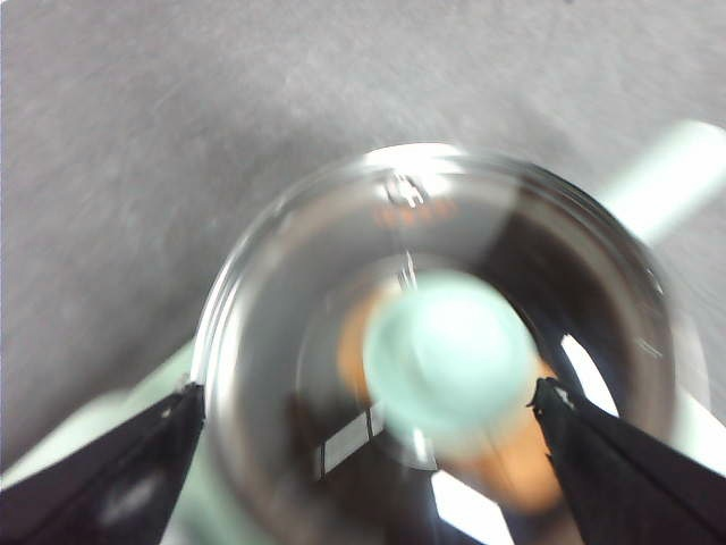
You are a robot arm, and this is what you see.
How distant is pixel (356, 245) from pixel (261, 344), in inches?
~2.1 in
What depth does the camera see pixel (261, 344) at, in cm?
~18.5 cm
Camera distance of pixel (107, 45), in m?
~0.369 m
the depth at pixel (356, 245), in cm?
~20.5 cm
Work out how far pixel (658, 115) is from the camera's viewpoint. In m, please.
~0.356 m
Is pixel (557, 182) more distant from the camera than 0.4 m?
No
